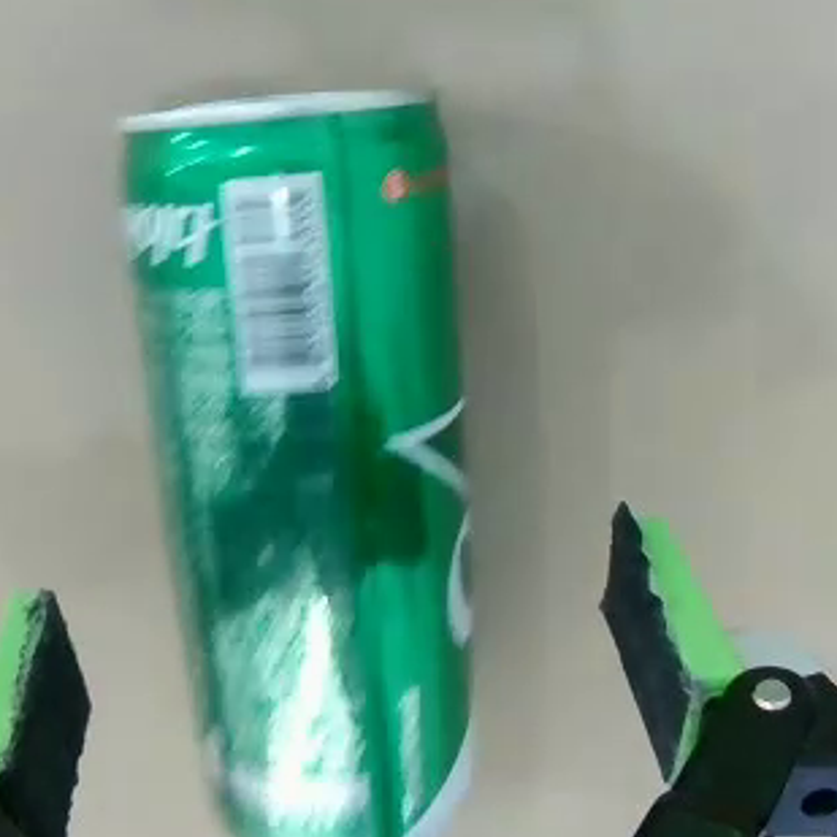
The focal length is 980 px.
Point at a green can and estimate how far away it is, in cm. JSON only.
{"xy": [288, 218], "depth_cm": 13.2}
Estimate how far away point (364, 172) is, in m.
0.134
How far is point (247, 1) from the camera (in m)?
0.178
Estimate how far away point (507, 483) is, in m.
0.190
